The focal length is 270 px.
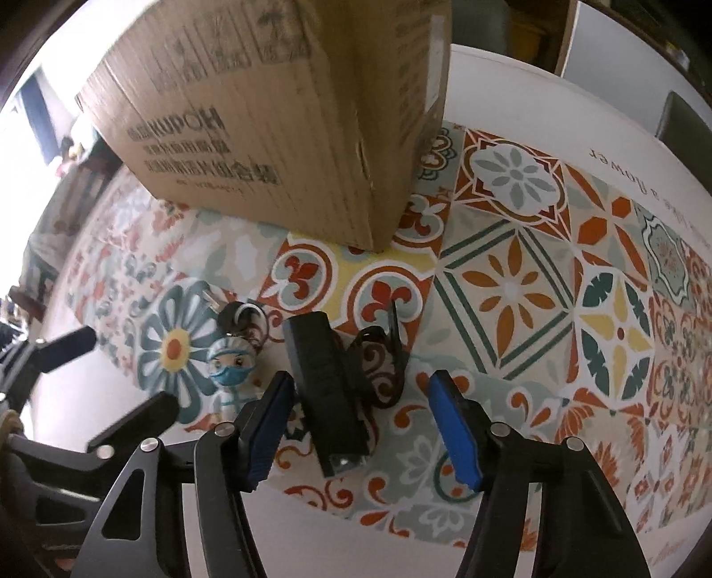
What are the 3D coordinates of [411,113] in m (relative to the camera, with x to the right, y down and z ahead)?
(0.022, -0.081, 0.093)

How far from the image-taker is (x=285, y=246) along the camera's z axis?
16.2 cm

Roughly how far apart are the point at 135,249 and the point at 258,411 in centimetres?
22.1

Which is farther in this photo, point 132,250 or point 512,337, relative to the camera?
point 132,250

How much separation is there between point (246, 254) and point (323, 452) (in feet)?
0.418

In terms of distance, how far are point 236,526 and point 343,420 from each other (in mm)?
63

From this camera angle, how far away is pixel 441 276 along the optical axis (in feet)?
0.472

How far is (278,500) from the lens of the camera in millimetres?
113

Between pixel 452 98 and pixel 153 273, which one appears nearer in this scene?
pixel 153 273

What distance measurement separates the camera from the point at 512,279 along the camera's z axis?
0.453 ft

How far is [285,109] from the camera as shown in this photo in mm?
70

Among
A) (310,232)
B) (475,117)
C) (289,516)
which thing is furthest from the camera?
(475,117)

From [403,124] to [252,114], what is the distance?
5.8 centimetres

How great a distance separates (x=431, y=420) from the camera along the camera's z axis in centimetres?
12.0

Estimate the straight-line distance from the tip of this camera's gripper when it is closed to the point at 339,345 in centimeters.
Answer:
2.2

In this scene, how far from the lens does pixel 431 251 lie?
0.149 meters

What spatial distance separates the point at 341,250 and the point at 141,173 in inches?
7.31

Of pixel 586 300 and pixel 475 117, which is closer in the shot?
pixel 586 300

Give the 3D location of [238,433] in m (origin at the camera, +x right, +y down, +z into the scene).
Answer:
(-0.037, 0.039, 0.072)

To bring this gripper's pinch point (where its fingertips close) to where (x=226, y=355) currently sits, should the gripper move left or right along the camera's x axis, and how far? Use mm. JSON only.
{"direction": "left", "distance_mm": 64}

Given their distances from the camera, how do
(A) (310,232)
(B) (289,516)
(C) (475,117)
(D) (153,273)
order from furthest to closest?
(C) (475,117) → (D) (153,273) → (A) (310,232) → (B) (289,516)

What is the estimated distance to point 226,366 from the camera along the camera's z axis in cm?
11.4

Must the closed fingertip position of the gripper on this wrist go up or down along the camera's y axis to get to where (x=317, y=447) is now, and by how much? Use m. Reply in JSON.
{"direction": "down", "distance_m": 0.019}

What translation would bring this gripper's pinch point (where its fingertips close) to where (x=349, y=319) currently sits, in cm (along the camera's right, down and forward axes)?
(-0.7, -3.0, 1.2)

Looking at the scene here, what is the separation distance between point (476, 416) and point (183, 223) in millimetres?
237

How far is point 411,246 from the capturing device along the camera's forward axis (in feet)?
0.497

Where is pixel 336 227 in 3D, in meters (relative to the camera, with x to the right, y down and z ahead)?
(-0.012, -0.040, 0.135)
